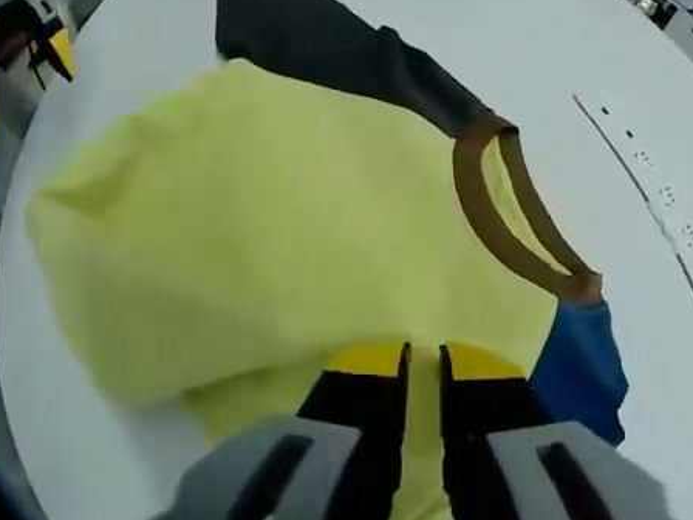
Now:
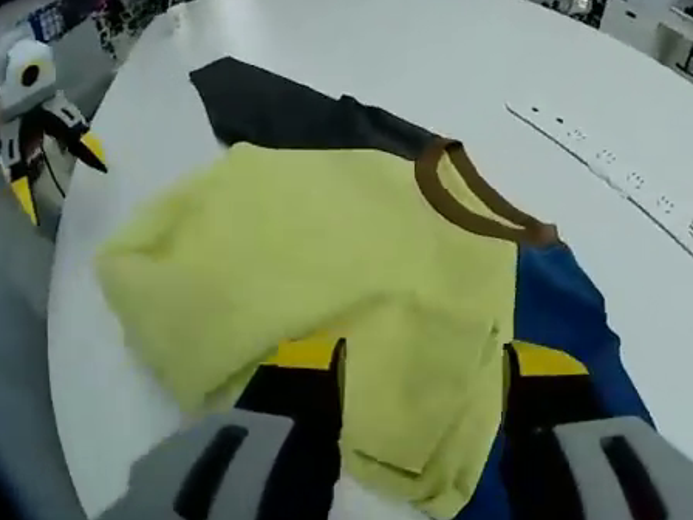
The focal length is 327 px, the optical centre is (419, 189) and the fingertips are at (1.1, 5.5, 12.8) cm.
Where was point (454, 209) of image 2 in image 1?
[491, 225]
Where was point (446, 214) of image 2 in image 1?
[479, 229]
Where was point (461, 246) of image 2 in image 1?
[490, 282]
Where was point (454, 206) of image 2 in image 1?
[492, 220]
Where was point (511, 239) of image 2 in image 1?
[552, 288]
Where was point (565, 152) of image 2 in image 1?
[627, 176]
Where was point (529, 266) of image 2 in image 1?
[563, 332]
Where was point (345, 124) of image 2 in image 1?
[379, 65]
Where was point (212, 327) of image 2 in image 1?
[157, 323]
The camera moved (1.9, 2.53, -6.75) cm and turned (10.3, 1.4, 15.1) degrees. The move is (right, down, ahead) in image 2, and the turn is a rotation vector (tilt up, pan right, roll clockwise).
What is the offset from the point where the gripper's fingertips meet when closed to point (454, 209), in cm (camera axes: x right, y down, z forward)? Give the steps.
In image 1: (491, 225)
Lens distortion: small
With the camera's turn undone = (491, 225) rotated by (-10.3, -1.4, -15.1) degrees = (500, 265)
Shift in y = 265 - 209 = 56 px
Pixels from centre = 265 - 189 = 76 px
Depth = (focal length * move down - pixels from centre * move ahead) / shift = (327 * 2.53 - 76 * (-6.75)) / 56 = (827.31 - (-513)) / 56 = 1340.31 / 56 = 23.9 cm
Right of the camera = (x - centre x) * depth / focal length = (454 - 419) * 23.9 / 327 = 2.6 cm
Down from the camera = (y - centre y) * depth / focal length = (209 - 189) * 23.9 / 327 = 1.5 cm
From the fingertips = (right, down, depth) - fingertips = (2.6, 1.5, 23.9) - (1.1, 5.5, 12.8) = (1.5, -4.0, 11.1) cm
Between the fingers? no
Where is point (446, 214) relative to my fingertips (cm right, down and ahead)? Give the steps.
In image 1: (479, 229)
Lens distortion: small
With the camera's turn undone = (479, 229) rotated by (-10.3, -1.4, -15.1) degrees = (489, 273)
Shift in y = 273 - 214 = 59 px
Pixels from centre = 273 - 189 = 84 px
Depth = (focal length * move down - pixels from centre * move ahead) / shift = (327 * 2.53 - 84 * (-6.75)) / 59 = (827.31 - (-567)) / 59 = 1394.31 / 59 = 23.6 cm
Right of the camera = (x - centre x) * depth / focal length = (446 - 419) * 23.6 / 327 = 1.9 cm
Down from the camera = (y - centre y) * depth / focal length = (214 - 189) * 23.6 / 327 = 1.8 cm
From the fingertips = (right, down, depth) - fingertips = (1.9, 1.8, 23.6) - (1.1, 5.5, 12.8) = (0.8, -3.7, 10.8) cm
Between the fingers? no
